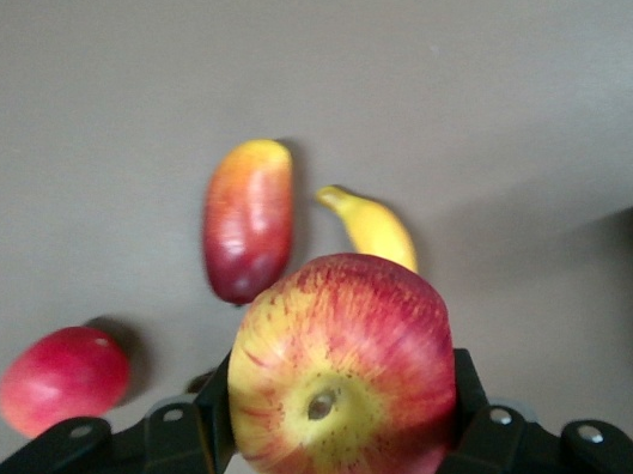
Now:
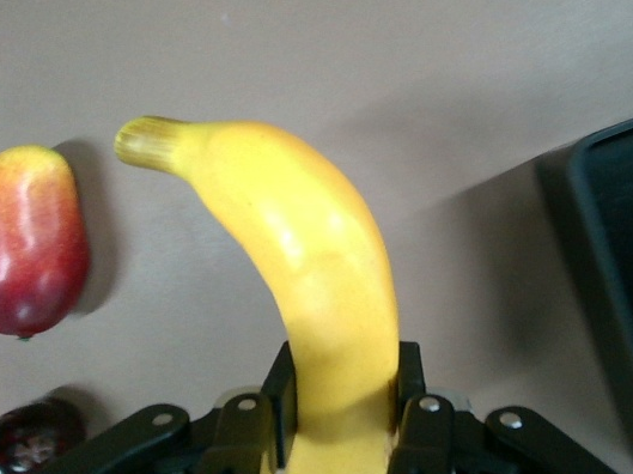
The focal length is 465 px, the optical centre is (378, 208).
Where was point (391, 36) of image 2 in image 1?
[575, 76]
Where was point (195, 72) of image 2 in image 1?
[403, 90]
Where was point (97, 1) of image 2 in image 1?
[323, 24]
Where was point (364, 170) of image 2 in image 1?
[542, 185]
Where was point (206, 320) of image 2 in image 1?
hidden
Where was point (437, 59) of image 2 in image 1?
[612, 98]
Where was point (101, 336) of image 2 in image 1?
hidden
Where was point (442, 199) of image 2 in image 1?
[606, 215]
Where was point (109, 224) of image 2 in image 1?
[308, 215]
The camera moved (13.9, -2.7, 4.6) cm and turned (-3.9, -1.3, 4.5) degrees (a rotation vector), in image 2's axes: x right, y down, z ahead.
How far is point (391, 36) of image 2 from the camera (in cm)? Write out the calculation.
In image 1: (575, 76)
Lens distortion: small
Corrected for the turn = (575, 76) rotated by (3.9, 1.3, -4.5) degrees = (580, 23)
Disparity in x = 580 - 391 = 189 px
Pixels from centre = 580 - 378 = 202 px
Depth = (focal length × move right - pixels from centre × move ahead) / disparity = (465 × 13.9 - 202 × 4.6) / 189 = (6463.5 - 929.2) / 189 = 5534.3 / 189 = 29.3 cm
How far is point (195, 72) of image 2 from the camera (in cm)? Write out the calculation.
In image 1: (403, 90)
Lens distortion: small
Corrected for the turn = (403, 90) rotated by (3.9, 1.3, -4.5) degrees = (403, 53)
Disparity in x = 403 - 195 = 208 px
Pixels from centre = 403 - 378 = 25 px
Depth = (focal length × move right - pixels from centre × move ahead) / disparity = (465 × 13.9 - 25 × 4.6) / 208 = (6463.5 - 115) / 208 = 6348.5 / 208 = 30.5 cm
